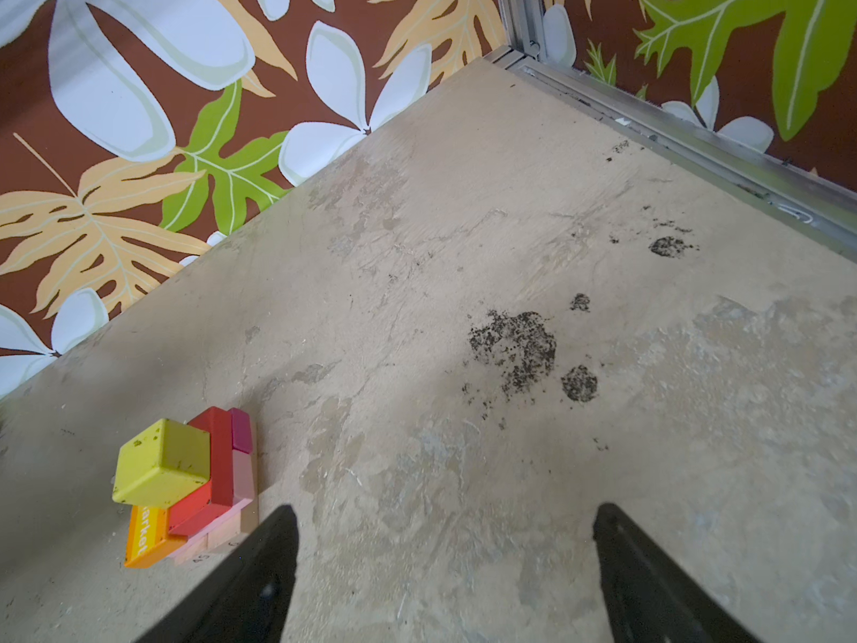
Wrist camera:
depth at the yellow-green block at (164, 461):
7.0 inches
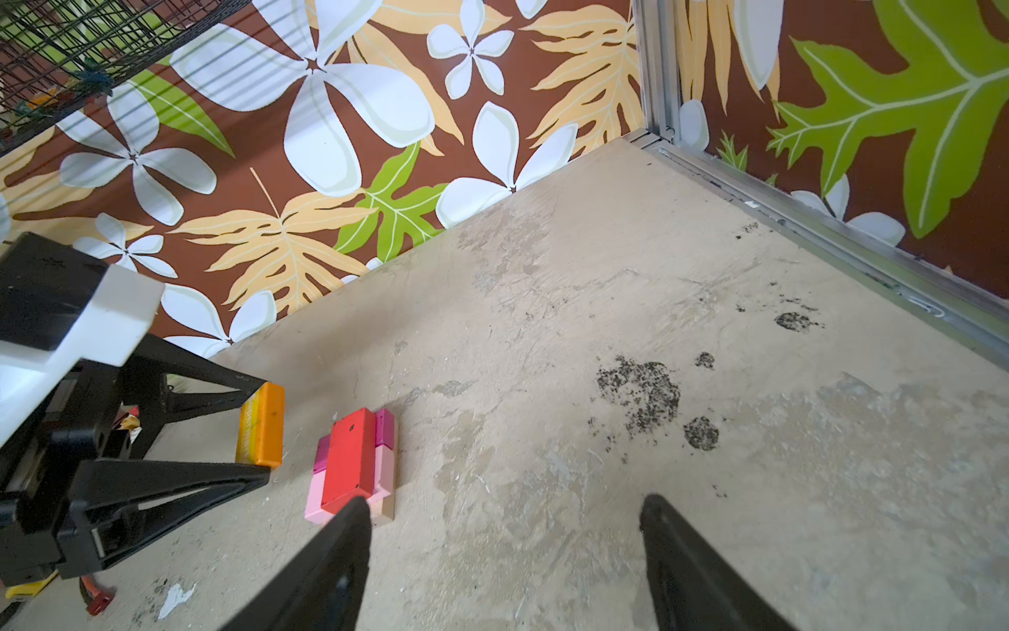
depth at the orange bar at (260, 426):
8.9 inches
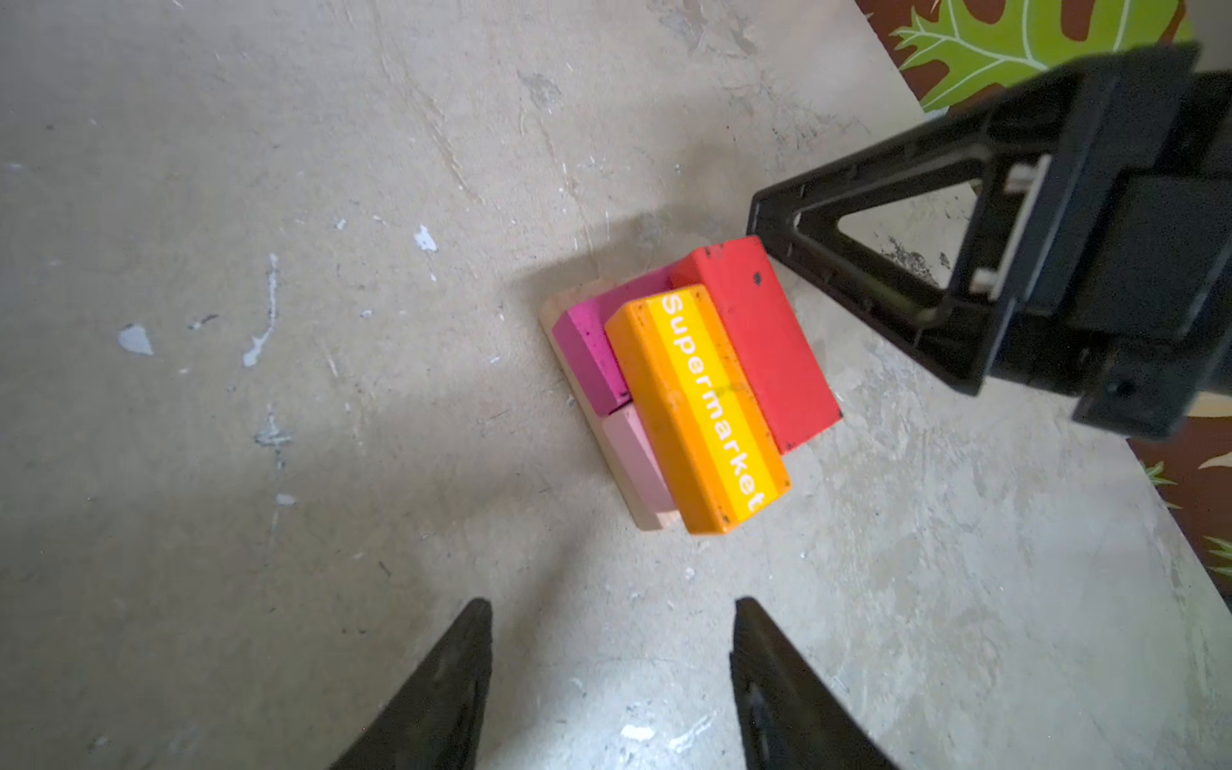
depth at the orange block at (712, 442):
4.3 inches
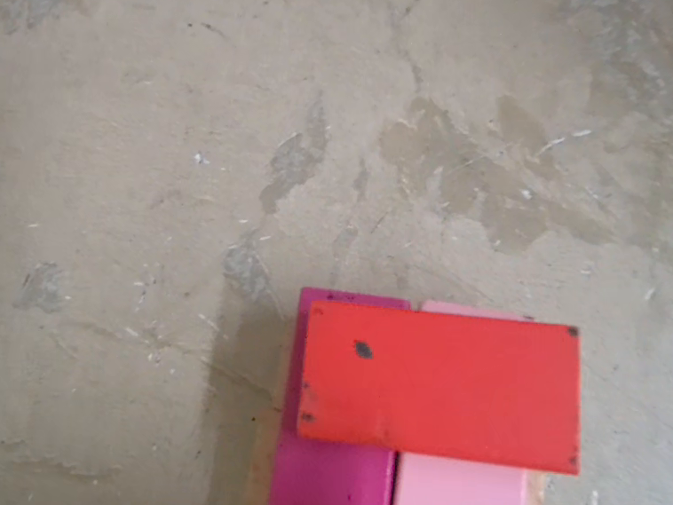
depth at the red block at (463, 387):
5.1 inches
